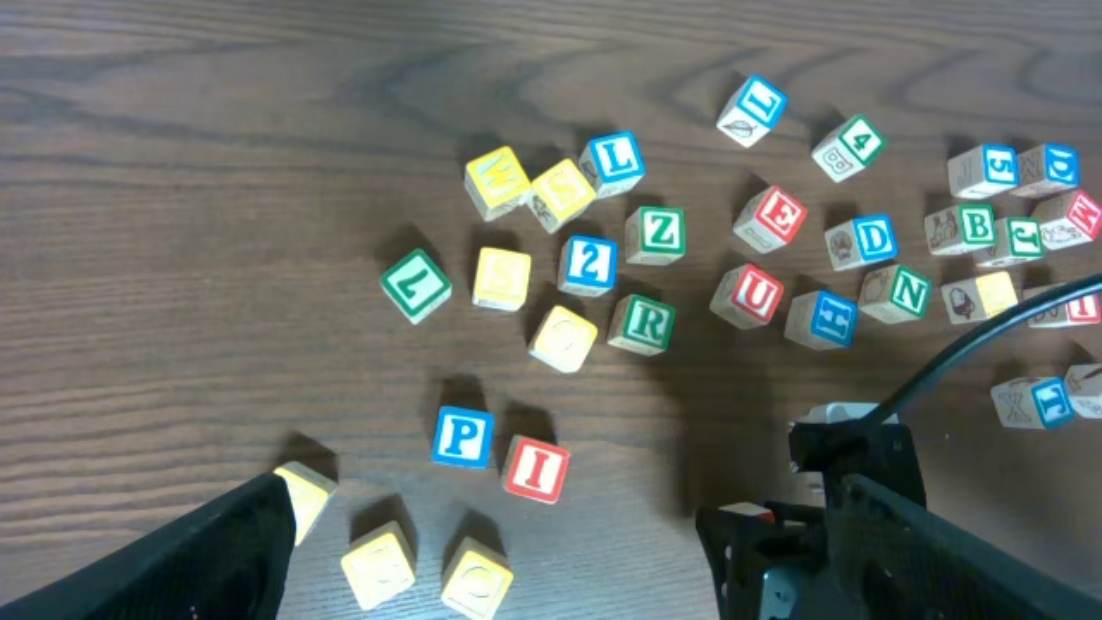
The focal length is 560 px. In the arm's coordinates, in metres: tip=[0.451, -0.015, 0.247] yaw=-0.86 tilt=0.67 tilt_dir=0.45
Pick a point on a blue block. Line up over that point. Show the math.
Blue block: pixel (465, 424)
Going straight down, the gripper lands at: (469, 445)
Gap right in the picture: about -0.002 m
Gap up in the picture: about 0.011 m
Picture right, in the arm's axes = (cos(yaw), sin(yaw)) = (cos(-0.86), sin(-0.86)) = (0.652, -0.758)
Picture up, in the arm's axes = (-sin(yaw), cos(yaw)) = (0.758, 0.652)
Move = gap right * picture right + gap up * picture up = -0.002 * (0.652, -0.758) + 0.011 * (0.758, 0.652) = (0.007, 0.009) m
New position = tip + move = (0.451, -0.015) + (0.007, 0.009) = (0.458, -0.006) m
Distance to move = sqrt(0.007^2 + 0.009^2) = 0.011 m
Lined up to begin with (within 0.02 m)? 0.011 < 0.02, so yes
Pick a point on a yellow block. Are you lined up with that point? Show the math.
Yellow block: pixel (376, 565)
Going straight down, the gripper lands at: (469, 445)
Gap right in the picture: about -0.046 m
Gap up in the picture: about -0.062 m
Picture right, in the arm's axes = (cos(yaw), sin(yaw)) = (cos(-0.86), sin(-0.86)) = (0.652, -0.758)
Picture up, in the arm's axes = (-sin(yaw), cos(yaw)) = (0.758, 0.652)
Move = gap right * picture right + gap up * picture up = -0.046 * (0.652, -0.758) + (-0.062) * (0.758, 0.652) = (-0.077, -0.006) m
New position = tip + move = (0.451, -0.015) + (-0.077, -0.006) = (0.374, -0.021) m
Distance to move = sqrt((-0.077)^2 + (-0.006)^2) = 0.077 m
Lined up (within 0.02 m)? 0.077 >= 0.02, so no
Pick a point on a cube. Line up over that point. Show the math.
Cube: pixel (415, 283)
Going straight down, the gripper lands at: (469, 445)
Gap right in the picture: about -0.034 m
Gap up in the picture: about 0.090 m
Picture right, in the arm's axes = (cos(yaw), sin(yaw)) = (cos(-0.86), sin(-0.86)) = (0.652, -0.758)
Picture up, in the arm's axes = (-sin(yaw), cos(yaw)) = (0.758, 0.652)
Move = gap right * picture right + gap up * picture up = -0.034 * (0.652, -0.758) + 0.090 * (0.758, 0.652) = (0.046, 0.084) m
New position = tip + move = (0.451, -0.015) + (0.046, 0.084) = (0.497, 0.069) m
Distance to move = sqrt(0.046^2 + 0.084^2) = 0.096 m
Lined up to begin with (within 0.02 m)? 0.096 >= 0.02, so no
